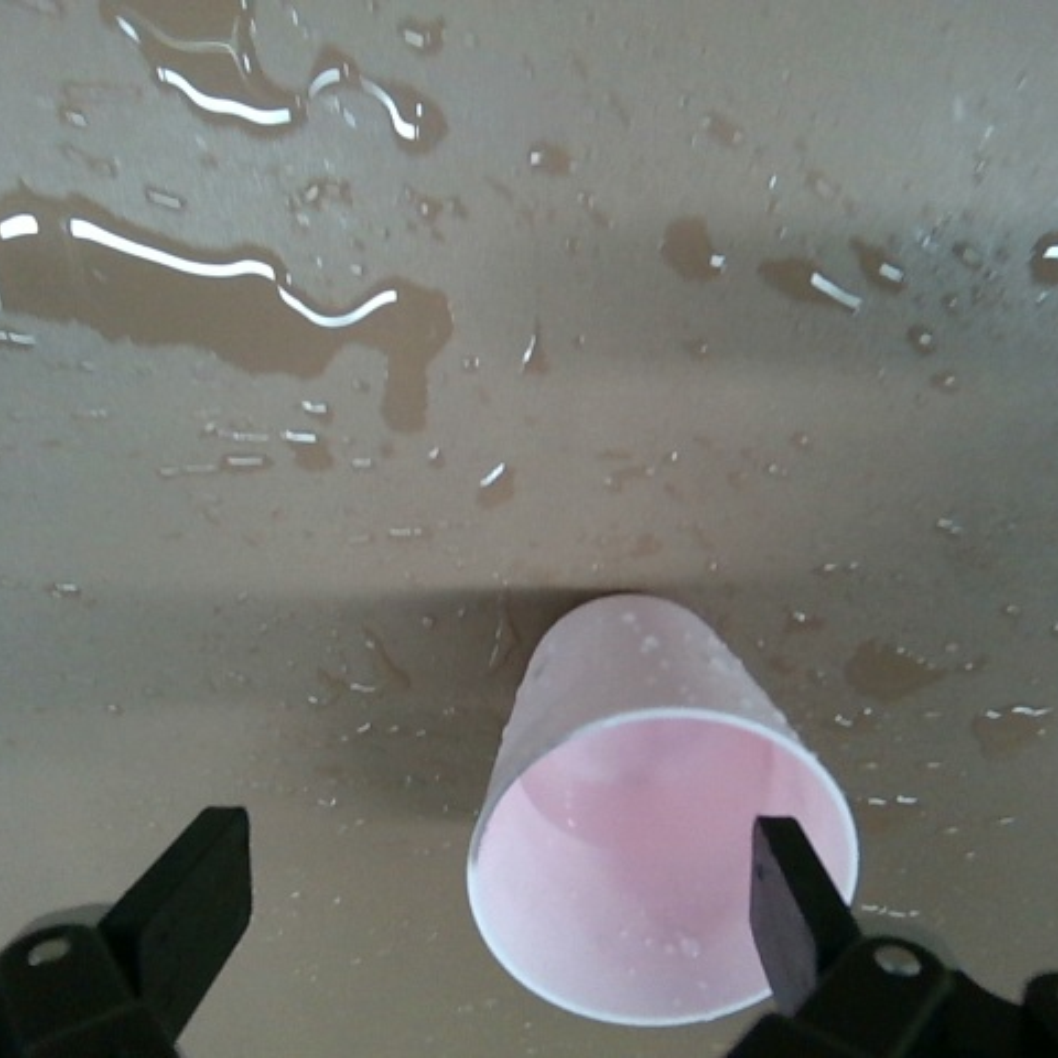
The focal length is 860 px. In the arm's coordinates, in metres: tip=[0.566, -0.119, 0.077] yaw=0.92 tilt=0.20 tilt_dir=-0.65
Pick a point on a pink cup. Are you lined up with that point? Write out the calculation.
Pink cup: at (644, 748)
Going straight down, the gripper lands at: (505, 824)
Offset right in the image ≈ 0.035 m
Offset up in the image ≈ -0.020 m (as if seen from straight overhead; perspective puts the point's pixel above the landing spot)
Image right, in the arm's axes = (cos(yaw), sin(yaw)) = (cos(0.92), sin(0.92)) = (0.606, 0.796)
Image up, in the arm's axes = (-sin(yaw), cos(yaw)) = (-0.796, 0.606)
Move = offset right × image right + offset up × image up = 0.035 × (0.606, 0.796) + (-0.020) × (-0.796, 0.606) = (0.037, 0.016) m
New position = tip + move = (0.566, -0.119) + (0.037, 0.016) = (0.603, -0.103) m
Distance to move = √(0.037² + 0.016²) = 0.040 m
Lined up (within 0.02 m)? 0.040 ≥ 0.02, so no
